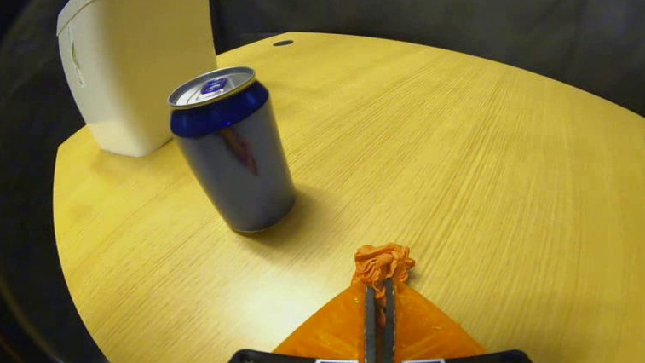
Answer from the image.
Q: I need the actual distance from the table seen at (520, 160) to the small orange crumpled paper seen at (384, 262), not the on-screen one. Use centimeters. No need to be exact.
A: 18 cm
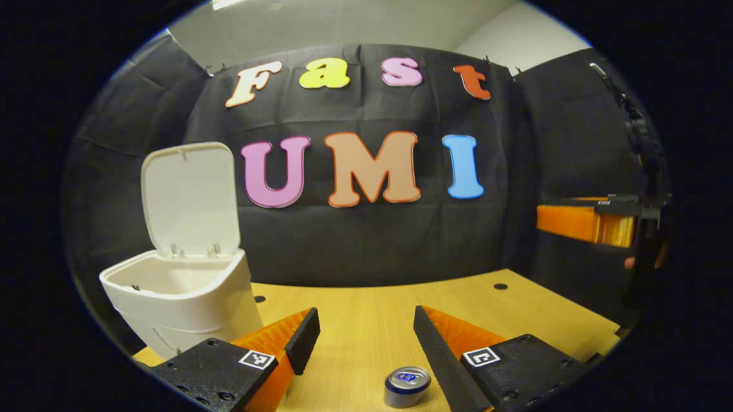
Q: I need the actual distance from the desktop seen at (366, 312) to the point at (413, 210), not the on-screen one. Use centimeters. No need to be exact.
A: 45 cm
